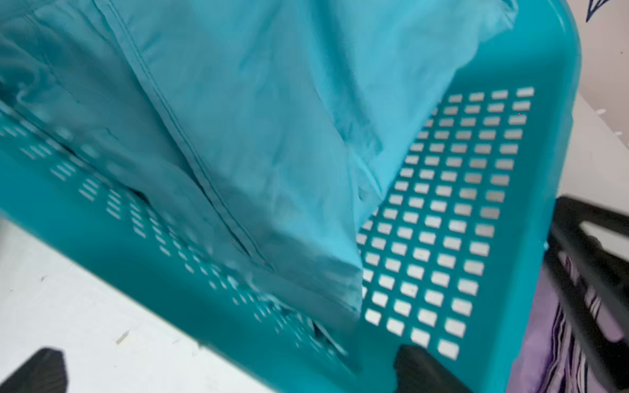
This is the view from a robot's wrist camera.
As seen in the photo, which lies farther from the camera: point (x=462, y=215) or point (x=8, y=349)?
Point (x=462, y=215).
Is the separation between point (x=391, y=57) and the camera under 540 millimetres?
Yes.
How far away does point (x=156, y=65) sit from the point where this was shot? Roughly is fine. Write numbers in words.
One hundred sixty-seven millimetres.
Which is closer to where the photo was taken from, point (x=412, y=180) or point (x=300, y=220)?
Point (x=300, y=220).
Can you tell how far point (x=268, y=57) is from the camera? Roughly is fine. Write numbers in words.
Two hundred millimetres.
